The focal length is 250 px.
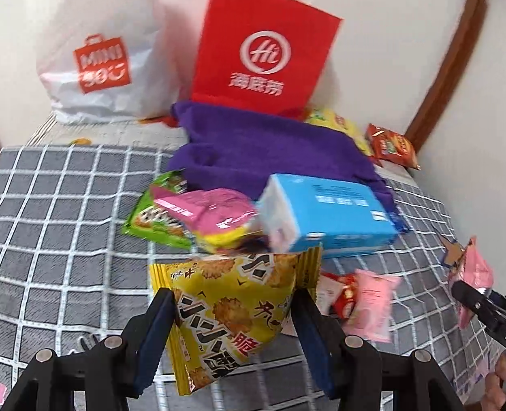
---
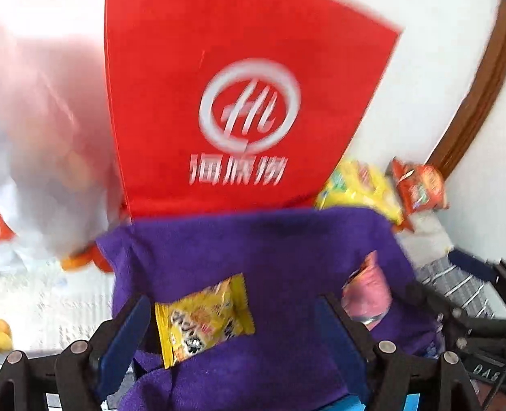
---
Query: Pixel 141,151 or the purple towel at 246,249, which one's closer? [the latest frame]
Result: pixel 141,151
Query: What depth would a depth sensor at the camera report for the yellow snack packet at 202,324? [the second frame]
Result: about 6.9 inches
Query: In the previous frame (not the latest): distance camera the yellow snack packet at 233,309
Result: about 3.7 inches
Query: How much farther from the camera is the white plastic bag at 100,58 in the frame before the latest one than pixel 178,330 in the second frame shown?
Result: 4.3 inches
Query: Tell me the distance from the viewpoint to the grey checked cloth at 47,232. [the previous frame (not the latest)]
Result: about 7.6 inches
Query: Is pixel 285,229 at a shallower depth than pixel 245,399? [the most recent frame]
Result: no
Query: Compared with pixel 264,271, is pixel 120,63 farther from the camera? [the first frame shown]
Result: yes
